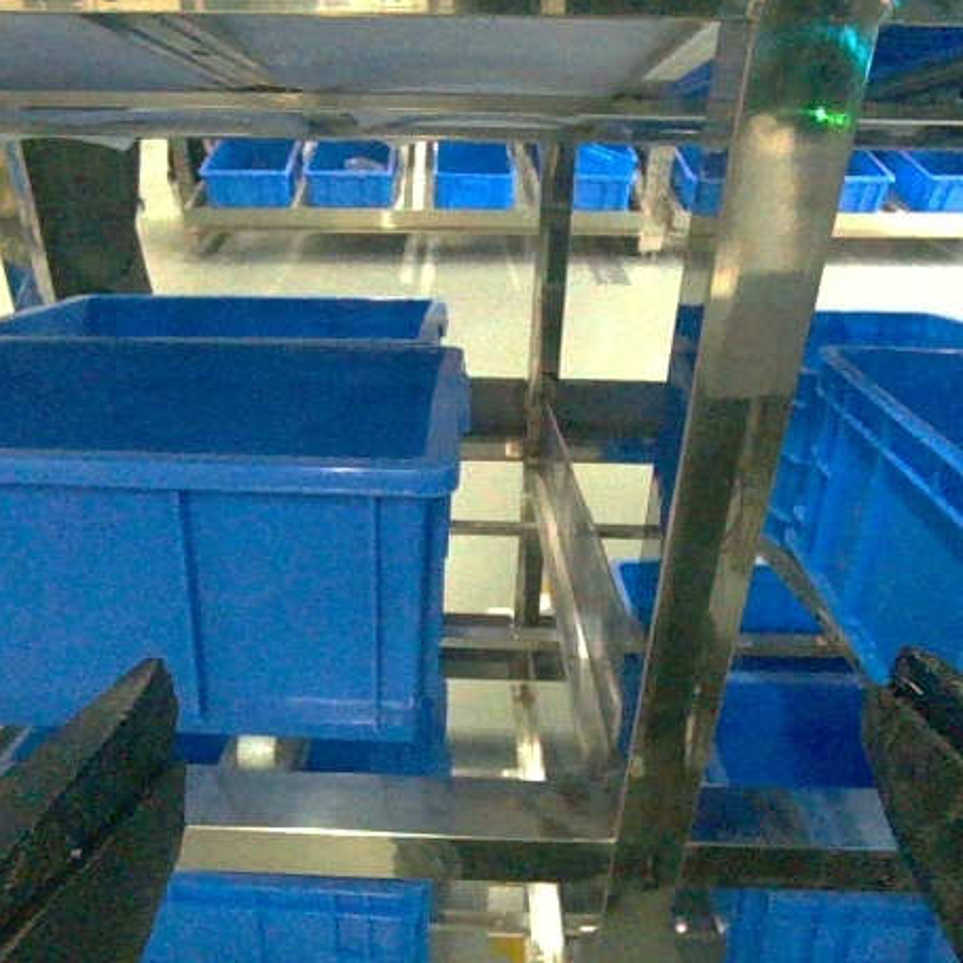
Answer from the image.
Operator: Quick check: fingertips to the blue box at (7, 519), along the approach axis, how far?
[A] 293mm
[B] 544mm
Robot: A
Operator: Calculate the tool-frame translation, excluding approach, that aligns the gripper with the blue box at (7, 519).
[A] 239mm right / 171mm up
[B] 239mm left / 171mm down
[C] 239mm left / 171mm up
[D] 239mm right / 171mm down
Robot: B
